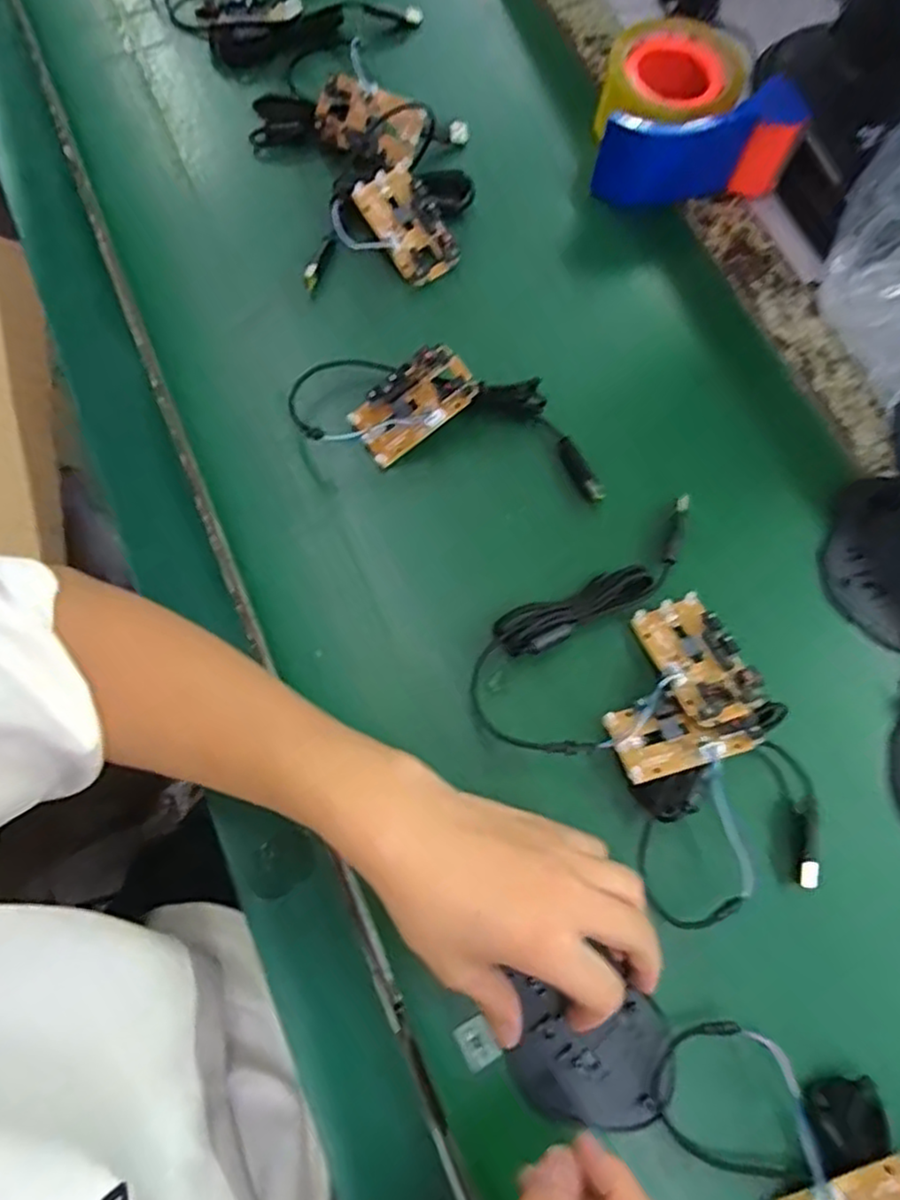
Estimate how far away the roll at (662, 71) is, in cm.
52.6
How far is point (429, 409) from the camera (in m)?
0.430
